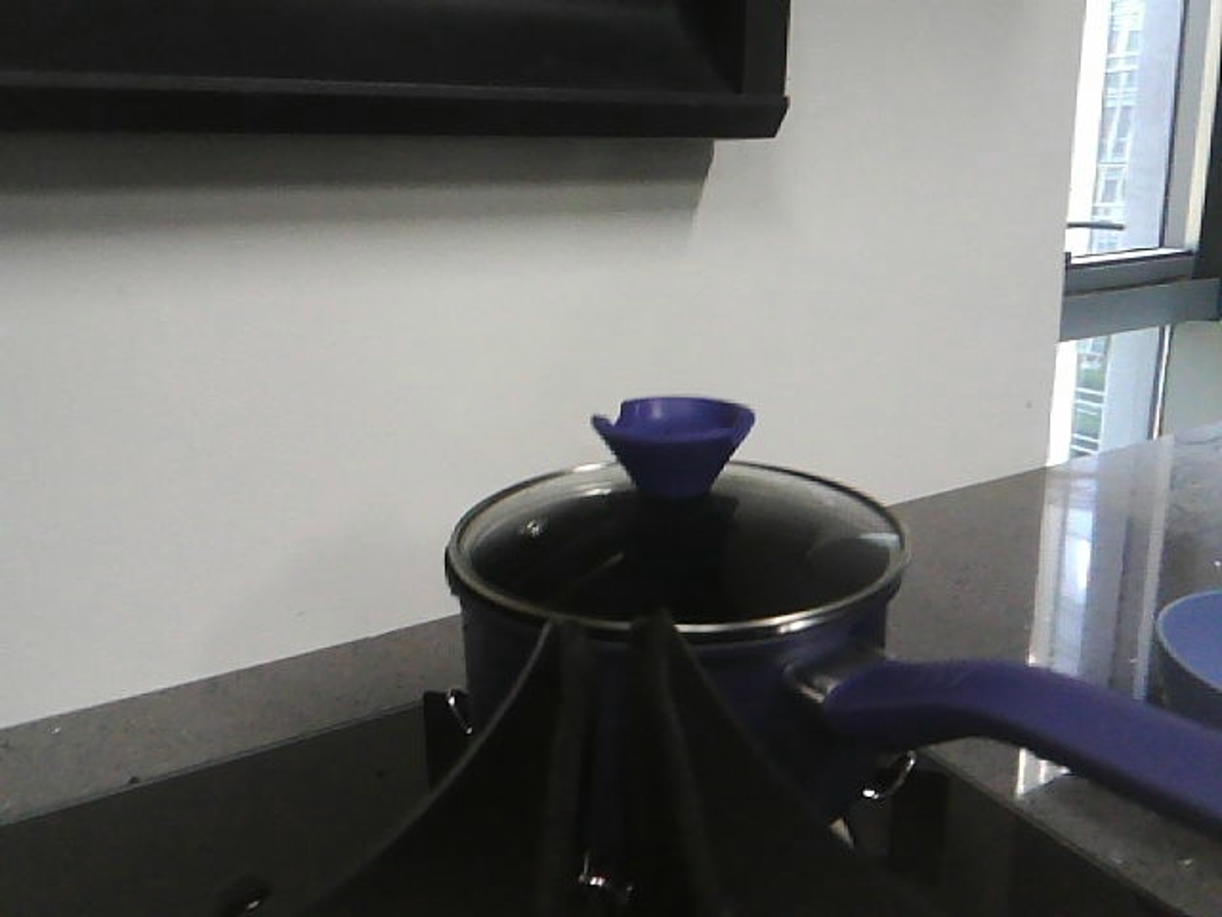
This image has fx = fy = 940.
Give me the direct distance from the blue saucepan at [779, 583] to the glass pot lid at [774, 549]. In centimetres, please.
Around 3cm.
